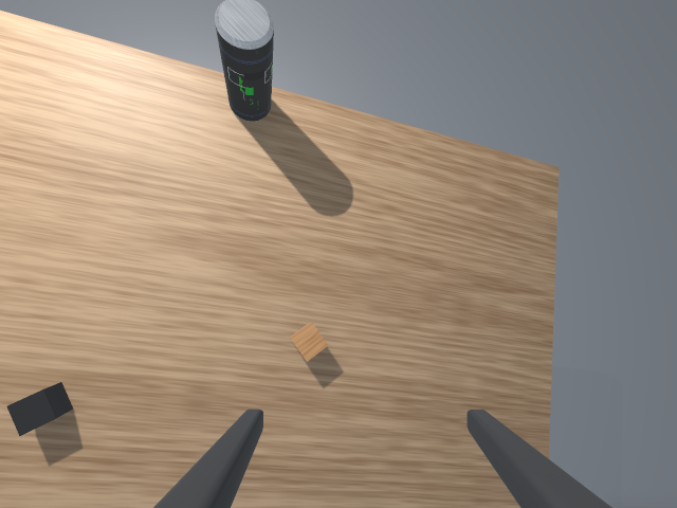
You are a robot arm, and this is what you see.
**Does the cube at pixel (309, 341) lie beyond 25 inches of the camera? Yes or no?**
No

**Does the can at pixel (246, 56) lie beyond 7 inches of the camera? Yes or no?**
Yes

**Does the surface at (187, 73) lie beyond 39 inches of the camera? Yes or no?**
No

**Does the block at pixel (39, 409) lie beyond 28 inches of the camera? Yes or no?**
No

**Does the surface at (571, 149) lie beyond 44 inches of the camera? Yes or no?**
Yes

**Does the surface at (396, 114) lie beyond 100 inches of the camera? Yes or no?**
No

